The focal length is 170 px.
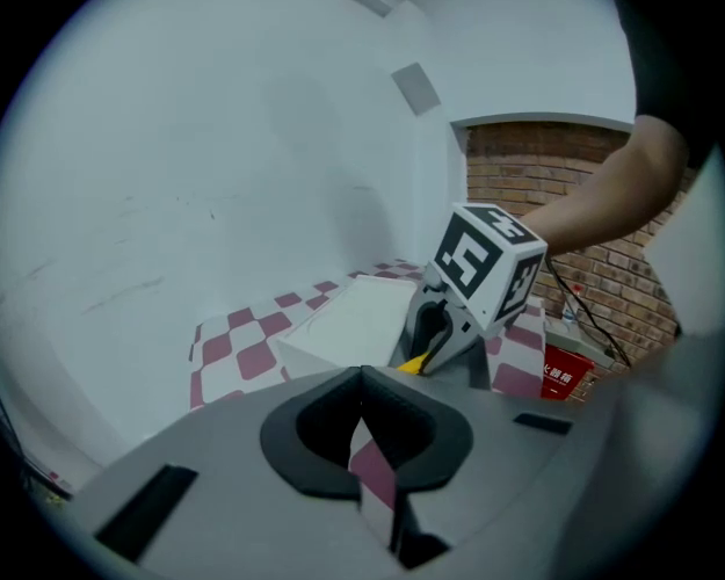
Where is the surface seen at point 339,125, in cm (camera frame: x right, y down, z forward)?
(-7.2, -51.4, 42.2)

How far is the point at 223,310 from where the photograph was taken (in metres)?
0.38

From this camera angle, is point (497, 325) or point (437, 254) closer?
point (497, 325)

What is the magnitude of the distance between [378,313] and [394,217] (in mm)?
569

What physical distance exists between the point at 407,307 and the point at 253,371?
26.8 centimetres

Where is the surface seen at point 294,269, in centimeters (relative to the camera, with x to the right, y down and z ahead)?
(-20.0, -5.9, 48.8)

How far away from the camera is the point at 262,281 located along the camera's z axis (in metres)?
0.43

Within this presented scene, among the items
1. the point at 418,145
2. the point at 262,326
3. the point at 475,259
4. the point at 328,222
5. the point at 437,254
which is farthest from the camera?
the point at 418,145

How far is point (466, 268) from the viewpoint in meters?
0.13

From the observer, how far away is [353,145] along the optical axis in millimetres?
475

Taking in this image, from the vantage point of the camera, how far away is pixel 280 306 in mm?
425

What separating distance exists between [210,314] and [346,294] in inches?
14.24

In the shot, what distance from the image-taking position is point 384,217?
65.8 cm

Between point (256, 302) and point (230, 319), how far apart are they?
0.09m

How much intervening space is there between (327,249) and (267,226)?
0.20m

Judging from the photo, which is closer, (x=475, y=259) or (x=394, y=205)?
(x=475, y=259)

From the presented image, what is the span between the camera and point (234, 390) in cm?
20.3

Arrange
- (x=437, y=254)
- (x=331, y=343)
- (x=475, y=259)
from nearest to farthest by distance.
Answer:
1. (x=475, y=259)
2. (x=437, y=254)
3. (x=331, y=343)

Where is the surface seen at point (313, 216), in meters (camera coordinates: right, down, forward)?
(-0.142, -0.216, 0.478)

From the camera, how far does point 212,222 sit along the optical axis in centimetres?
31.1

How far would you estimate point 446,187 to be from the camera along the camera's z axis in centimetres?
64.1

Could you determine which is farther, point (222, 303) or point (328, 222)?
point (328, 222)

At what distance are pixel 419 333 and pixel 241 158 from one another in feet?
1.71
